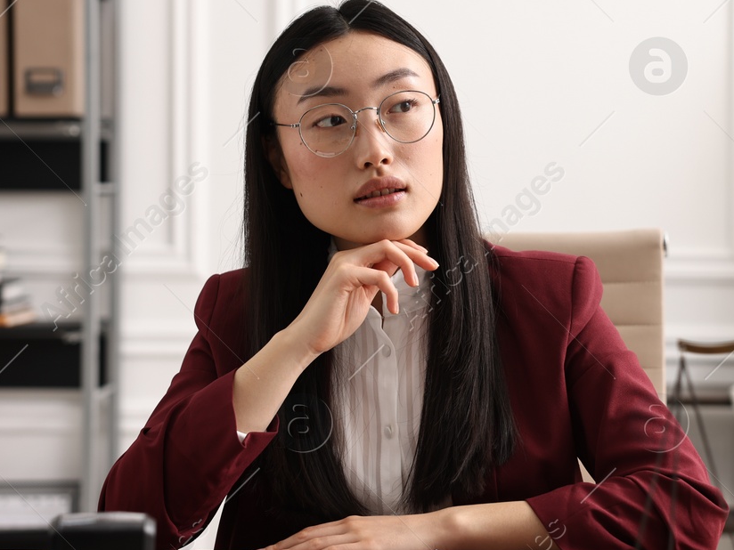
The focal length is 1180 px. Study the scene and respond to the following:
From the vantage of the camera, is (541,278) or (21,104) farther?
(21,104)

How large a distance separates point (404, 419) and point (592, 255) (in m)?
0.50

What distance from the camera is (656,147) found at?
2932mm

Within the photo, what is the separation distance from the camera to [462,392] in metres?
1.45

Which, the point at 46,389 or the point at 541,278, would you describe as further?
the point at 46,389

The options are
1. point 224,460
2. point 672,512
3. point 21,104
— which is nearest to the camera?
point 672,512

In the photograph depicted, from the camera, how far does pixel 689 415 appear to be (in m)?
2.84

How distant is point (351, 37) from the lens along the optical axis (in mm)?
1440

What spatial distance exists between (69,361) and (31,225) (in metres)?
0.37

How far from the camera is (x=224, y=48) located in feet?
10.2

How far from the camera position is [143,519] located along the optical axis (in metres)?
0.95

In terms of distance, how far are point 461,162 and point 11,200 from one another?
1.97m

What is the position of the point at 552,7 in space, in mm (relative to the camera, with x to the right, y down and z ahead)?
(469, -678, 2944)

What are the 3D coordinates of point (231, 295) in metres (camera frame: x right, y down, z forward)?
(-0.18, 0.03, 1.61)

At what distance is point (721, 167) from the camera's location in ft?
9.57

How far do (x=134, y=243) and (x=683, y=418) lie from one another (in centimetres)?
147

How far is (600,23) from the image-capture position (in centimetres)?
293

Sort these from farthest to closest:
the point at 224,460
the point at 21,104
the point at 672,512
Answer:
the point at 21,104, the point at 224,460, the point at 672,512

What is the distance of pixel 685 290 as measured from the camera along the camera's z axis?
9.65 ft

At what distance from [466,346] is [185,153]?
180 centimetres

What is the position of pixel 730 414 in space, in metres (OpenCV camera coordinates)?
(0.92, 0.35, 2.92)

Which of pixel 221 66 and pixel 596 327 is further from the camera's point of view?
pixel 221 66

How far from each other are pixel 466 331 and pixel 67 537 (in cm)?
66
